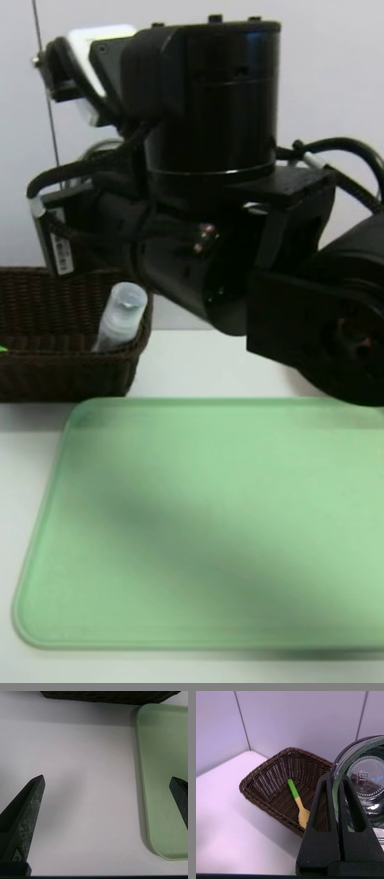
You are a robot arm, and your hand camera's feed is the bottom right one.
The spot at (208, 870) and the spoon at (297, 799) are 24 centimeters apart.
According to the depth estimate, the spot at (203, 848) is 41 centimeters from the camera.
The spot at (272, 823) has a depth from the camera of 44 centimeters.
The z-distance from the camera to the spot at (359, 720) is 31 centimeters.
